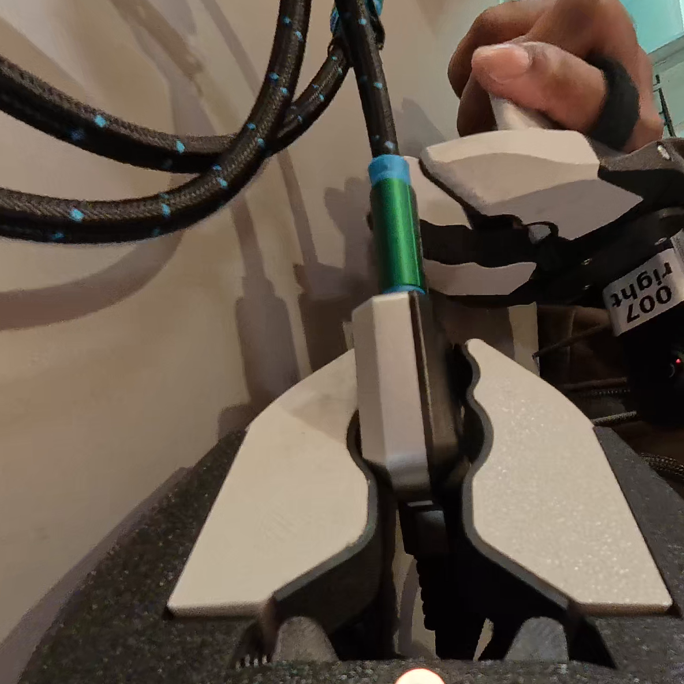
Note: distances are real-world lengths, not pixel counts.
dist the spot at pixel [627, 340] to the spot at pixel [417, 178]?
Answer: Somewhere around 12.8 cm.
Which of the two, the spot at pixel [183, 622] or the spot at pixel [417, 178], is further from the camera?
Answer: The spot at pixel [417, 178], it's more distant.
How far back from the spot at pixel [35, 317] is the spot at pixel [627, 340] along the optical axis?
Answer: That's about 11.1 cm.
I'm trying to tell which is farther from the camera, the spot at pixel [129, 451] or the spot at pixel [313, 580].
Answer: The spot at pixel [129, 451] lies farther out.
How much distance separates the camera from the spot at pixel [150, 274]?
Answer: Close to 11.8 cm.
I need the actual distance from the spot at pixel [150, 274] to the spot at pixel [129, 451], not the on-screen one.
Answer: 4.1 cm or so.
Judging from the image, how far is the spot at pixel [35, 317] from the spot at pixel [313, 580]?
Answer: I get 7.1 cm.
